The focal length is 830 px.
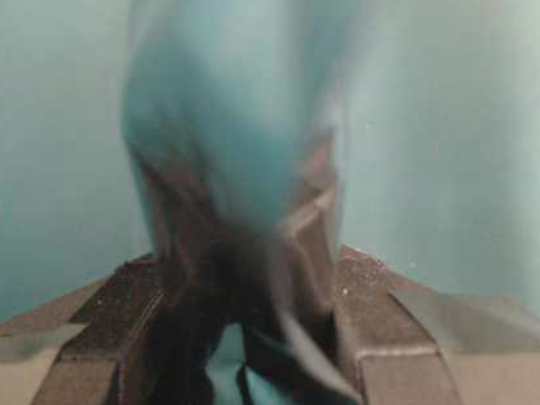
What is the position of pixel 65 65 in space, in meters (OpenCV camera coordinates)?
(-0.051, -0.034, 0.207)

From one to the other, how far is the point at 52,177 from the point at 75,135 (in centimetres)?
1.2

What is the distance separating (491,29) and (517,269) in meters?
0.065

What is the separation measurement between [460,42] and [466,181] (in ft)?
0.128

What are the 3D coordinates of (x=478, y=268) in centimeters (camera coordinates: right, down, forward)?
(4.5, 1.4, 17.7)

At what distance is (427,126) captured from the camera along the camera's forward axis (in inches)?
7.62

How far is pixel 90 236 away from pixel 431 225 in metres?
0.076

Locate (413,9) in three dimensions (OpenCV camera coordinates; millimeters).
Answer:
(36, -49, 209)

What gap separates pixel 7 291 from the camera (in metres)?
0.180

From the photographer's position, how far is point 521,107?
7.66 inches

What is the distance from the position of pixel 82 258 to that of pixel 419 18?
0.102 metres

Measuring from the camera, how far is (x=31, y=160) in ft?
0.639

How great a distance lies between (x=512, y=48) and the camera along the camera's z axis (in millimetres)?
202

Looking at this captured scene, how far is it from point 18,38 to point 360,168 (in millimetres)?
94

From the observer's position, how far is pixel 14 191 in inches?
7.52

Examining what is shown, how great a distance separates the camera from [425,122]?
19.4 centimetres

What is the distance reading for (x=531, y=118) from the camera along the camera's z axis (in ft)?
0.634

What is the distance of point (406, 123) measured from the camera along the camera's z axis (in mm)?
194
